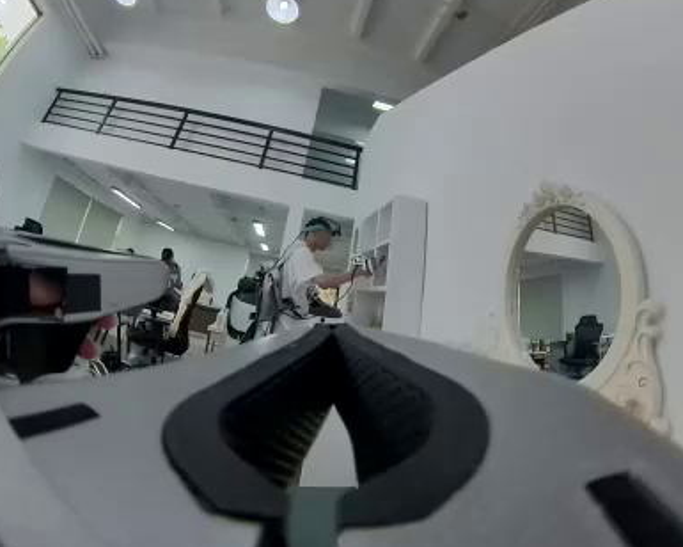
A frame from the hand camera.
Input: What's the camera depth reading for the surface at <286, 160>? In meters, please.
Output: 3.7 m
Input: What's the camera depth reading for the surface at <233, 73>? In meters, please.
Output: 3.6 m
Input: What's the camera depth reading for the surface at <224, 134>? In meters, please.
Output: 3.5 m
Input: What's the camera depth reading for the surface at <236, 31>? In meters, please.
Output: 3.4 m
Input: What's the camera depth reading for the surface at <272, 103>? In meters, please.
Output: 3.8 m
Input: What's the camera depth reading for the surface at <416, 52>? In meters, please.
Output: 3.8 m
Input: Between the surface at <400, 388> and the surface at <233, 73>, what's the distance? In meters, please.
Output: 5.3 m
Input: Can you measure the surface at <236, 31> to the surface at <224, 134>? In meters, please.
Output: 2.3 m
